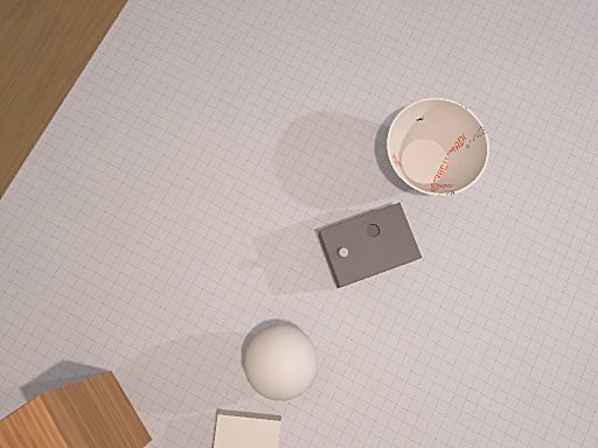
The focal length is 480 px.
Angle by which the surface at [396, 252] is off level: 0 degrees
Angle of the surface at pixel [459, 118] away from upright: 21 degrees
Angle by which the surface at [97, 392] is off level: 90 degrees
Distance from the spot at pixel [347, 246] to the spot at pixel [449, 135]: 13.5 centimetres
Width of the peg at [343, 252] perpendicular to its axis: 0.7 centimetres
